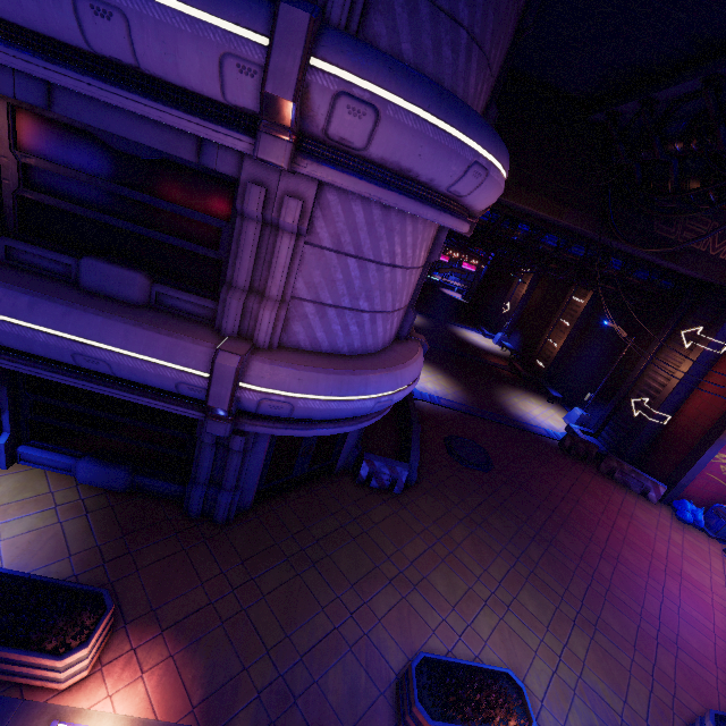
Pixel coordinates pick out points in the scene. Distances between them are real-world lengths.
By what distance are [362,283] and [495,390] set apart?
1764 cm

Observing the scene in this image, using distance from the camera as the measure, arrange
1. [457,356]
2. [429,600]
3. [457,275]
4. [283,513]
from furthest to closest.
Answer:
[457,275] > [457,356] > [283,513] > [429,600]

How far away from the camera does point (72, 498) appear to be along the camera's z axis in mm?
7930

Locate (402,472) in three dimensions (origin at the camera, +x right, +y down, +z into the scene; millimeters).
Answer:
(1211, 3388, 11234)

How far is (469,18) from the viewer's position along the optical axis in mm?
5484

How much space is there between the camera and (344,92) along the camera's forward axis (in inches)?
180

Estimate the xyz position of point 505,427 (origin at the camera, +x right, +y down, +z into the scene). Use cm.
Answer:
(713, 321, 1819)

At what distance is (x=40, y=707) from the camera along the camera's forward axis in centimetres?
513

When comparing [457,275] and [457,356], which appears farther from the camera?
[457,275]

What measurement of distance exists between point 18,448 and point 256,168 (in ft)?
26.9

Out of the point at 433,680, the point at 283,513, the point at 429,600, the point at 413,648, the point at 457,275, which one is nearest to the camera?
the point at 433,680

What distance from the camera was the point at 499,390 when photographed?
2255cm

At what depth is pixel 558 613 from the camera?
9375 mm

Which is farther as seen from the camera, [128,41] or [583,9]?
[583,9]

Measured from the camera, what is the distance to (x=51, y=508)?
7598mm

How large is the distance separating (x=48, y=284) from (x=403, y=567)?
954 centimetres

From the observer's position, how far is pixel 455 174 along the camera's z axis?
577 cm

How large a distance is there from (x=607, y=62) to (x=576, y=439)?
1473cm

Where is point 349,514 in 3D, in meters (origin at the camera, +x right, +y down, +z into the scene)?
(-0.36, 4.19, 10.04)

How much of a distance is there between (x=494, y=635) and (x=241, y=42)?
1165cm

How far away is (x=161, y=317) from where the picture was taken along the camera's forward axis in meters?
6.50

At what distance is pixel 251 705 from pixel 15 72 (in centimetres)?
1027

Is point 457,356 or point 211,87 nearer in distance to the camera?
point 211,87
